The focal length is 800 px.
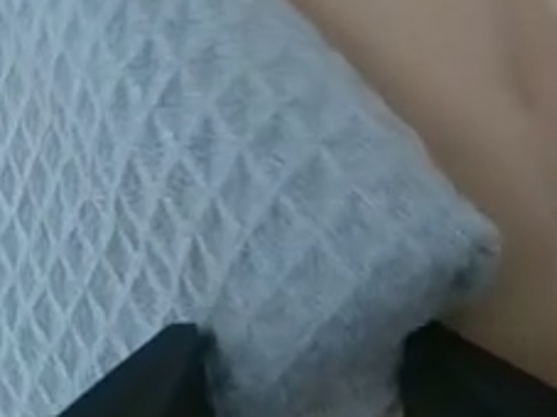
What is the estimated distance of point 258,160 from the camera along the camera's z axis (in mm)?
104

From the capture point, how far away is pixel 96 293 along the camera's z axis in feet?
0.410

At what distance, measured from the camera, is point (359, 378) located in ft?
0.341

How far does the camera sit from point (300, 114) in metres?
0.102

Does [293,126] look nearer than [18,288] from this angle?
Yes

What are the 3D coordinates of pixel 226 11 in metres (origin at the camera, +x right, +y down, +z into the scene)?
(-0.007, -0.027, 0.110)

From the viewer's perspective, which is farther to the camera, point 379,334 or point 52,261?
point 52,261

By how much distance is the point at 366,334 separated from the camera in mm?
98

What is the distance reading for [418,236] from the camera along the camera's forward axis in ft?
0.304

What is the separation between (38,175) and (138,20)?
3.4cm

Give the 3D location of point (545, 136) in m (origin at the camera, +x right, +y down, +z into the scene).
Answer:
(0.030, -0.008, 0.093)

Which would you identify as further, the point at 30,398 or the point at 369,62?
the point at 30,398

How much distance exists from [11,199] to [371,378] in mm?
73

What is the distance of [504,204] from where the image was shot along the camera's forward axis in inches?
3.78

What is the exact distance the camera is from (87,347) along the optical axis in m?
0.127

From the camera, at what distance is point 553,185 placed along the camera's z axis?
93 millimetres

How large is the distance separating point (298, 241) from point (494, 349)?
27 millimetres

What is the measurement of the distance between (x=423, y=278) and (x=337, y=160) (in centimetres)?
1.8

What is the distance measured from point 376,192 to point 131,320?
0.151 feet

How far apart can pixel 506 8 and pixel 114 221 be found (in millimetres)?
64

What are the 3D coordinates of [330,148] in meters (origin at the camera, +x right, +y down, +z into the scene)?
(0.006, -0.007, 0.099)
